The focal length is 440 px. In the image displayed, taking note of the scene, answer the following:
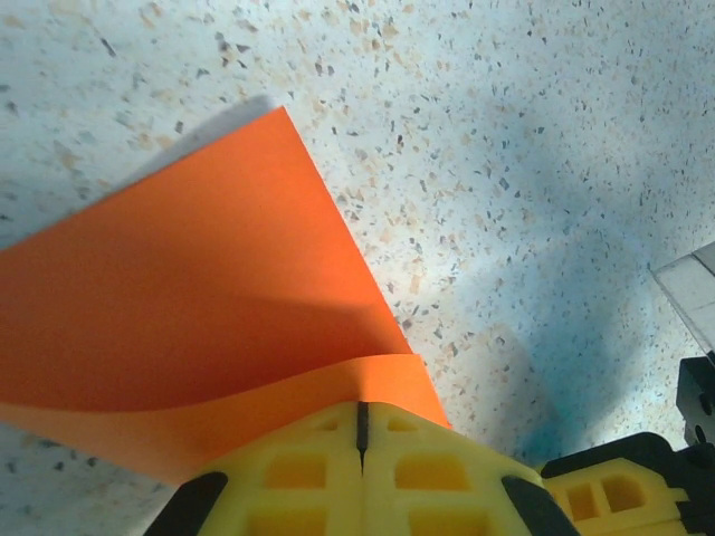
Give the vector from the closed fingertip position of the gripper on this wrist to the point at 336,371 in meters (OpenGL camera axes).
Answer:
(-0.006, 0.008, -0.015)

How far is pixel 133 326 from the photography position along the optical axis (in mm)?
82

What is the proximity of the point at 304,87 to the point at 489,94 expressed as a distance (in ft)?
0.217

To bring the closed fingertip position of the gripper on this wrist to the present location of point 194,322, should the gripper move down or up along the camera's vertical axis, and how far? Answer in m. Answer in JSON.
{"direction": "up", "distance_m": 0.023}

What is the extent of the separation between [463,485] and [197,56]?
9.2cm

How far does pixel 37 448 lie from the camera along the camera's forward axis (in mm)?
76

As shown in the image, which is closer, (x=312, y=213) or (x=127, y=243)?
(x=127, y=243)

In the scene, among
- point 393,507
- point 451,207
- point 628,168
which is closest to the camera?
point 393,507

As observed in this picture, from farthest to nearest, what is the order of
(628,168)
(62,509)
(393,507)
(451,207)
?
(628,168) → (451,207) → (62,509) → (393,507)

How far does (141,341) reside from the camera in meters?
0.083

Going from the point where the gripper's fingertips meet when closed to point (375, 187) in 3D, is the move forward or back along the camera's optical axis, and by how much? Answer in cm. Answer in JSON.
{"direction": "forward", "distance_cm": 2.1}

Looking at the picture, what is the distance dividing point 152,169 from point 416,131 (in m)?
0.069

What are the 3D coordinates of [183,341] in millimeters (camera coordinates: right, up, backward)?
(-35, -15, -88)

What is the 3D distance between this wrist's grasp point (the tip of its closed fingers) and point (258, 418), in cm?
2.4

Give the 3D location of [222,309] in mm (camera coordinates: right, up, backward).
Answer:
(-28, -9, -92)

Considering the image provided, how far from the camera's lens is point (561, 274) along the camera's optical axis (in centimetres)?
16.3

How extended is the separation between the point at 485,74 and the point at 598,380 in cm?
13.4

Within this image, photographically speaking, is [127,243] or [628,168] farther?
[628,168]

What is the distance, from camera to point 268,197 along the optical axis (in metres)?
0.096

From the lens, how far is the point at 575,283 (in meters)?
0.170

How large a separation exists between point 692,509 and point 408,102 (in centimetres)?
13.0

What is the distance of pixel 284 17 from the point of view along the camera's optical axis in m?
0.097

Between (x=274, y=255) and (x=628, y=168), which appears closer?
(x=274, y=255)

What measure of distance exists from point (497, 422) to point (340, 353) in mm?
71

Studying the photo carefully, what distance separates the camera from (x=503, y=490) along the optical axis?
60 mm

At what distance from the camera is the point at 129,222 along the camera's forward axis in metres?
0.081

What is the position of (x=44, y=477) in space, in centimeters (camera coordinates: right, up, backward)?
(-5.6, -3.7, -7.6)
